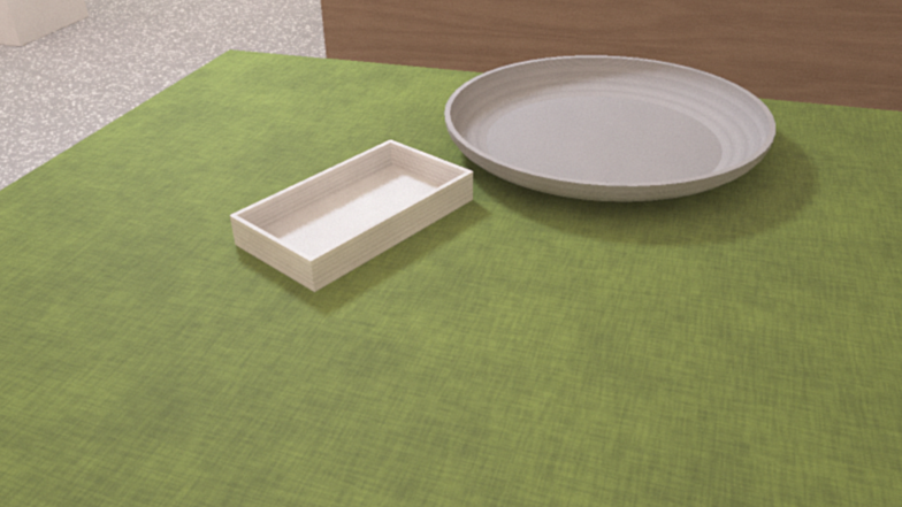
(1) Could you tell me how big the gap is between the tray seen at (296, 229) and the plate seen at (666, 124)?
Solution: 1.2 centimeters
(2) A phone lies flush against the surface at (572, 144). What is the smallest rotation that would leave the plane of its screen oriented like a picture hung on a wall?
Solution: 90°
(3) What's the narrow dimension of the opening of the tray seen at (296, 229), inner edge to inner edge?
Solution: 7.1 centimeters
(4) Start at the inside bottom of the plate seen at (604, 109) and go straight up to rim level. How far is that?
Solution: 2.4 centimeters
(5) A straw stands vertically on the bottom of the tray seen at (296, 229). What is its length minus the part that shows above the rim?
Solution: 1.9 centimeters
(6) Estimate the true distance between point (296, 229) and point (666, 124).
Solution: 30.3 centimeters
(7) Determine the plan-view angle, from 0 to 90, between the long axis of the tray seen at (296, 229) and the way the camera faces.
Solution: 42°
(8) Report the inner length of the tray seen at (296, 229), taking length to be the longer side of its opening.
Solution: 13.3 centimeters
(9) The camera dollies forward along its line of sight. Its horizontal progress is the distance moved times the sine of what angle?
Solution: 57°
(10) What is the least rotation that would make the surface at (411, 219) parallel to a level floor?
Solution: 90°
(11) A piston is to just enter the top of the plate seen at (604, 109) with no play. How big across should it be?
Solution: 22.6 centimeters
